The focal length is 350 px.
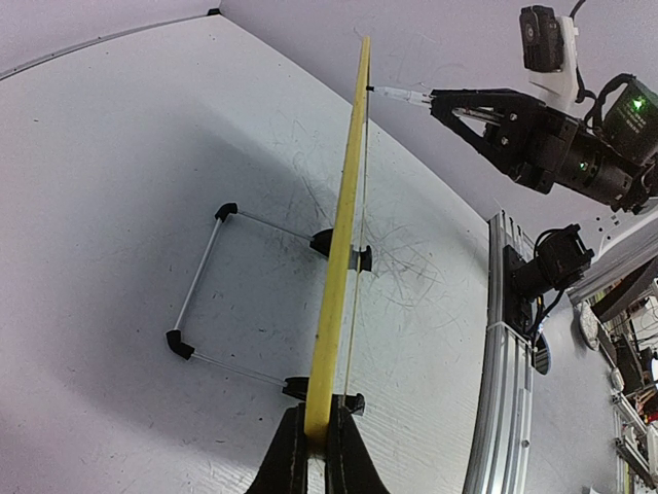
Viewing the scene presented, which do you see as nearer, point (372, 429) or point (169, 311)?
point (169, 311)

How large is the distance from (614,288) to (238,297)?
122.8 cm

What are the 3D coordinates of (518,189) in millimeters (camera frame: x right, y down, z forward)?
(402, -103, 627)

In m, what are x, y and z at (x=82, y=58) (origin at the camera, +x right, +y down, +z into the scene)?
(-0.320, -0.246, 0.352)

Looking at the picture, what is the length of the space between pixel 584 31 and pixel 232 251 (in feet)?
2.176

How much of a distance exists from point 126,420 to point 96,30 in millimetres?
534

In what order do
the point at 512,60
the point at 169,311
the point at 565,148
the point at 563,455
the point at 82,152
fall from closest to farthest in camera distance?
the point at 565,148, the point at 169,311, the point at 82,152, the point at 563,455, the point at 512,60

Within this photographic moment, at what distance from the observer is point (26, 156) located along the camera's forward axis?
25.0cm

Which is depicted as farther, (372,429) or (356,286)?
(356,286)

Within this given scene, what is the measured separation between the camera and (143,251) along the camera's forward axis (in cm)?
27.4

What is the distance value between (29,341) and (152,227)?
147mm

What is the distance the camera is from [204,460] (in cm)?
20.8

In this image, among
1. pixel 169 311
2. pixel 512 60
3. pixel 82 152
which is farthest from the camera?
pixel 512 60

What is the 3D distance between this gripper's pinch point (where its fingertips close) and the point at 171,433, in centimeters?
17.7

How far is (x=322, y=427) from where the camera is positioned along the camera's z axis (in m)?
0.075

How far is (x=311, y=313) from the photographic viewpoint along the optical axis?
32.8 cm

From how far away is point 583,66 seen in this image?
448 millimetres

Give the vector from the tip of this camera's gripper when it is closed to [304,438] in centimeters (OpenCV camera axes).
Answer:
(-0.4, -0.3, -1.7)

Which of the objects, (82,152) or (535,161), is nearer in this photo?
(535,161)

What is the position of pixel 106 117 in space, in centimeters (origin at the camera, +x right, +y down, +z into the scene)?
(-23.9, -13.7, 32.5)

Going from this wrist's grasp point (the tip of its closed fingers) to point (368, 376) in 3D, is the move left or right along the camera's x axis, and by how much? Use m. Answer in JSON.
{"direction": "right", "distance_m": 0.047}

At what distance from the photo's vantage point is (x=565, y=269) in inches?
17.25

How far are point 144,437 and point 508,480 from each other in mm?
395

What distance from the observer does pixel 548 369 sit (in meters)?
0.475

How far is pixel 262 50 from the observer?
584 mm

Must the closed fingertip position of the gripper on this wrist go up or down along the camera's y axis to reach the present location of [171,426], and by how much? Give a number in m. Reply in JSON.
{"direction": "down", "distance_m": 0.080}

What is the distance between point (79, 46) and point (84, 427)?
494 millimetres
